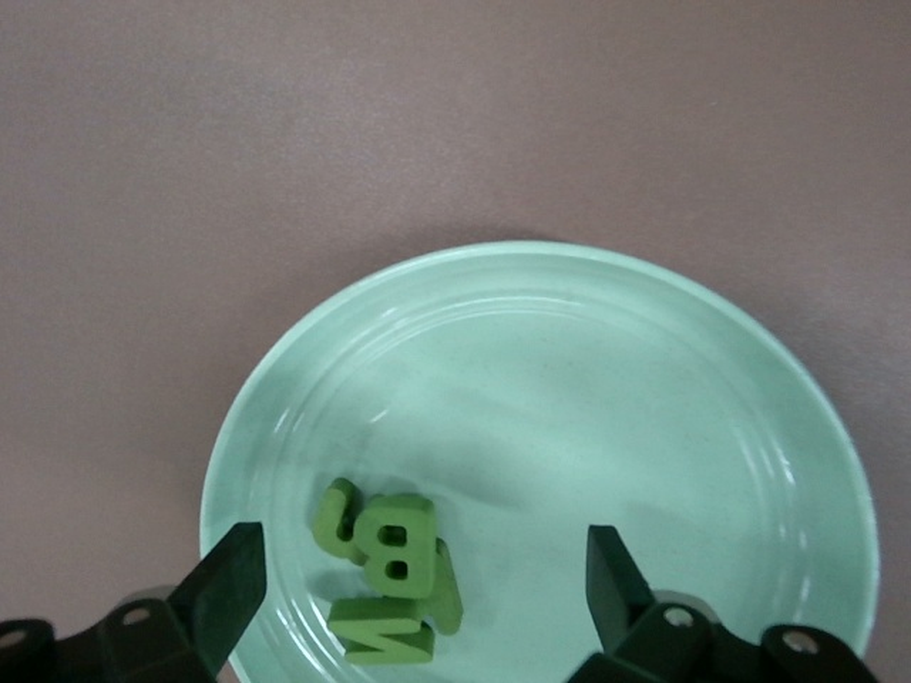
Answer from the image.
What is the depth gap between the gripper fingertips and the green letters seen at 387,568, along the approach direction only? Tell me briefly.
About 1.3 centimetres, forward only.
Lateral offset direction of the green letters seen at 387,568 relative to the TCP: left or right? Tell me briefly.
Left, that's it.
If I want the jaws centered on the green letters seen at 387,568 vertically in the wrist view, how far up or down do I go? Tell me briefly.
Estimate: 1.1 centimetres down.
